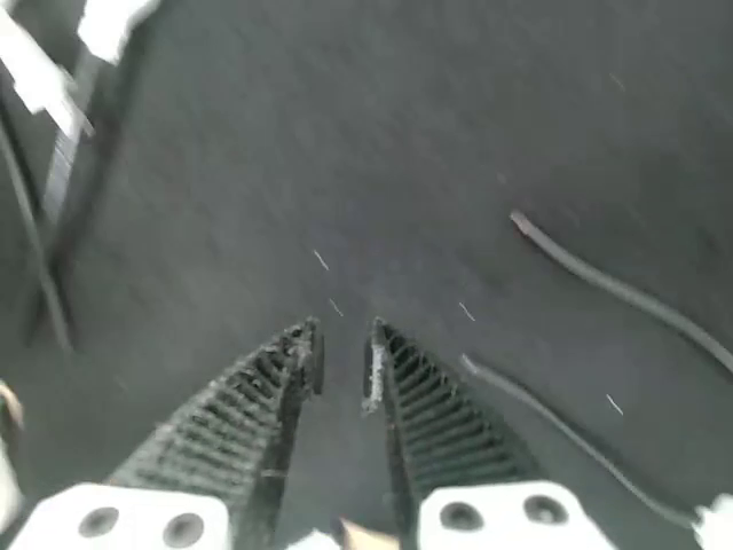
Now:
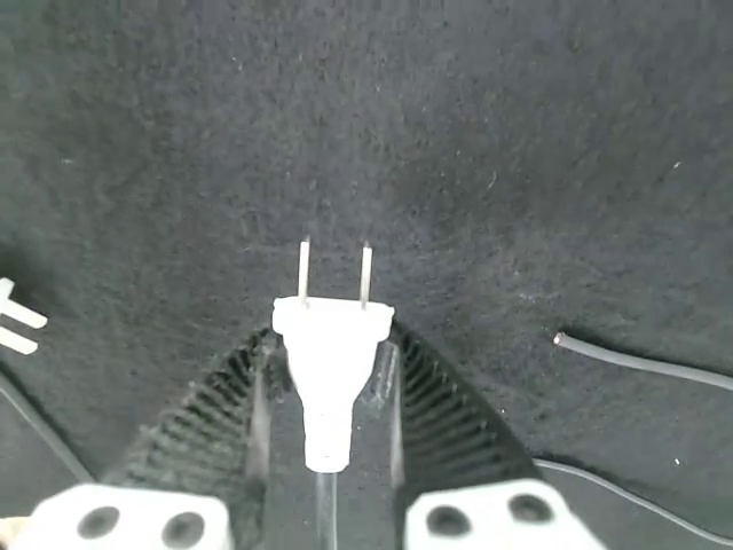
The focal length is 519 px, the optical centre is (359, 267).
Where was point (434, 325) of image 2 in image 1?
[409, 192]
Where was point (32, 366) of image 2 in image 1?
[41, 168]
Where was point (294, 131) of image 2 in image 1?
out of view
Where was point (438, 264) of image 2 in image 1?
[422, 129]
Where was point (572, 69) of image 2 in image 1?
out of view
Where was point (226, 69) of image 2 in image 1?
out of view
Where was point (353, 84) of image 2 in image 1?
out of view
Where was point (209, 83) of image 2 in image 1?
out of view
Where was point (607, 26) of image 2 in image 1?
out of view
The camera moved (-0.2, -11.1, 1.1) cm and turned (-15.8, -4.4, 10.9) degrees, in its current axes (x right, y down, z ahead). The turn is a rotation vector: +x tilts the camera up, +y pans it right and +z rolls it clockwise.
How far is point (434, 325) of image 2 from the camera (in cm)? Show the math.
Match in image 1: (409, 192)
Lens distortion: small
With the camera's turn undone = (409, 192) rotated by (15.8, 4.4, -10.9) degrees = (425, 22)
Parallax in y = 22 - 325 = -303 px
Pixels from centre = 22 - 267 = -245 px
Depth = (focal length × move down - pixels from centre × move ahead) / parallax = (519 × (-11.1) - (-245) × 1.1) / (-303) = (-5760.9 - (-269.5)) / (-303) = -5491.4 / (-303) = 18.1 cm
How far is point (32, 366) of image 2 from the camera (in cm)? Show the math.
Match in image 1: (41, 168)
Lens distortion: small
With the camera's turn undone = (41, 168) rotated by (15.8, 4.4, -10.9) degrees = (45, 80)
Parallax in y = 80 - 366 = -286 px
Pixels from centre = 80 - 267 = -187 px
Depth = (focal length × move down - pixels from centre × move ahead) / parallax = (519 × (-11.1) - (-187) × 1.1) / (-286) = (-5760.9 - (-205.7)) / (-286) = -5555.2 / (-286) = 19.4 cm
